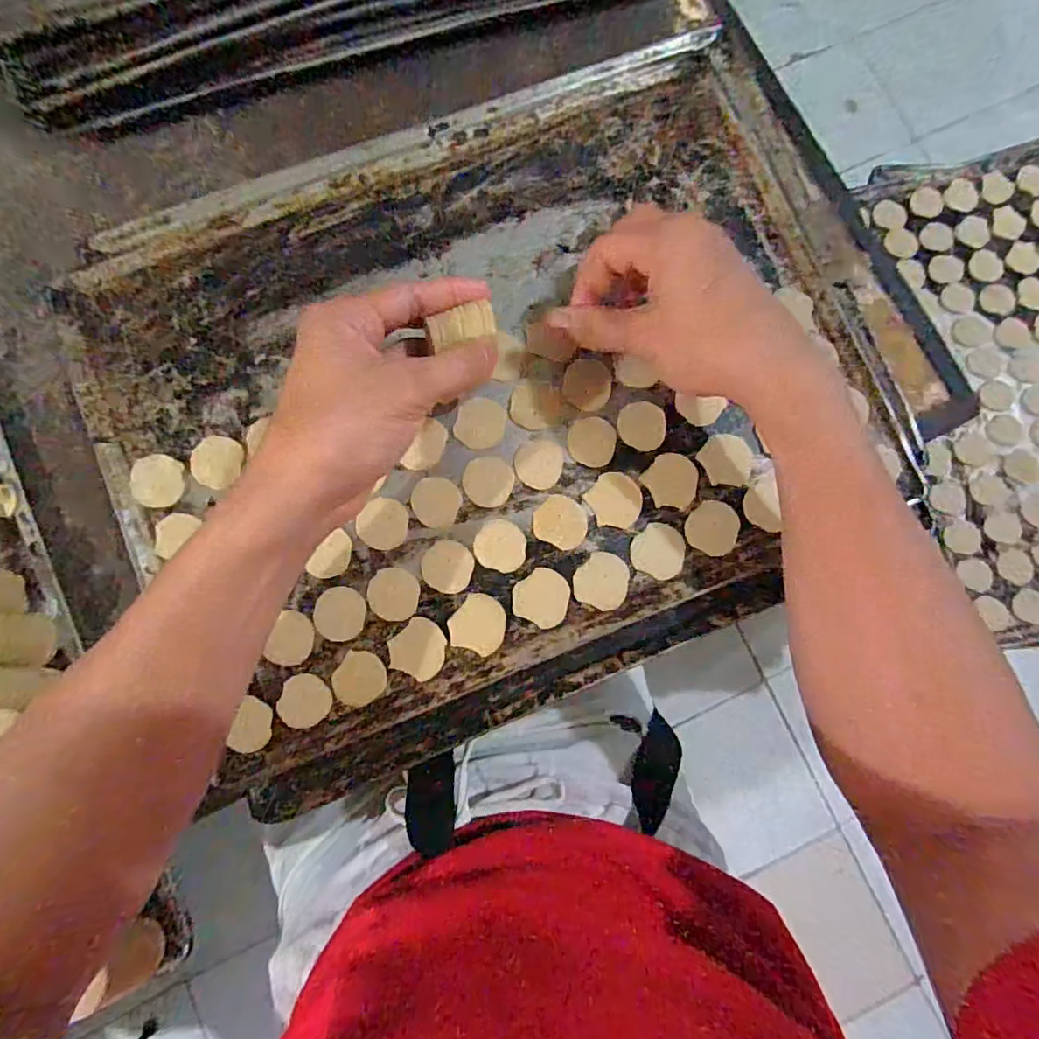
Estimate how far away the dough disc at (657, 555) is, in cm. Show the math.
Opposite edges: (657, 523), (658, 581)
Actual size ≈ 3.4 cm
Size in the image = √((658 − 657)² + (581 − 523)²) = 58 px
Focal length ≈ 560 px
Depth = focal length × actual size / size in the image = 560 × 3.4 / 58 = 32.8 cm
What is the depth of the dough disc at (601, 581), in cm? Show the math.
Opposite edges: (602, 552), (602, 612)
Actual size ≈ 3.5 cm
Size in the image = 612 − 552 = 60 px
Depth = focal length × actual size / size in the image = 560 × 3.5 / 60 = 32.7 cm
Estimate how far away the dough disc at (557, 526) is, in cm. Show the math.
Opposite edges: (560, 494), (560, 550)
Actual size ≈ 3.3 cm
Size in the image = 550 − 494 = 56 px
Depth = focal length × actual size / size in the image = 560 × 3.3 / 56 = 33.0 cm
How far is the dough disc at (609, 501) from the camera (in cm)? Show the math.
Opposite edges: (583, 499), (643, 499)
Actual size ≈ 3.6 cm
Size in the image = 643 − 583 = 60 px
Depth = focal length × actual size / size in the image = 560 × 3.6 / 60 = 33.6 cm
